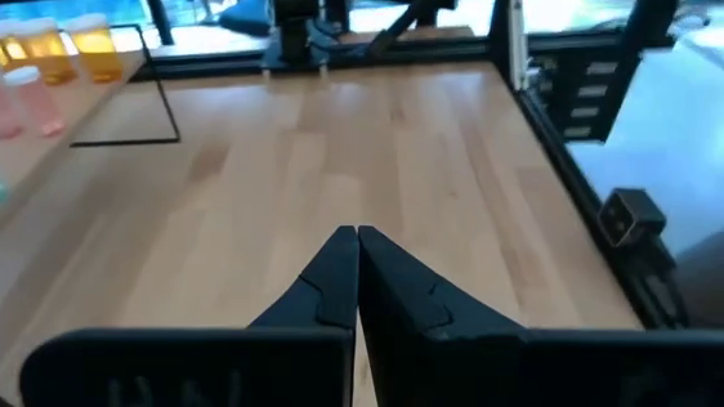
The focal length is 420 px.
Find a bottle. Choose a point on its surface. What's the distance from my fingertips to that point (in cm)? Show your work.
Where the fingertips would meet: pixel (354, 251), depth: about 11.0 cm
Bottle: pixel (23, 83), depth: about 36.1 cm
Forward = object depth - fingertip depth = 36.1 - 11.0 = 25.1 cm
Right of the fingertips: about -26.5 cm
Down from the fingertips: about -10.3 cm
Distance = sqrt(forward^2 + right^2 + down^2) = sqrt(25.1^2 + (-26.5)^2 + (-10.3)^2) = 37.9 cm
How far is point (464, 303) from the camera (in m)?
0.068
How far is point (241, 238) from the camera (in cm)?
47.1
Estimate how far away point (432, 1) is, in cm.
70.5
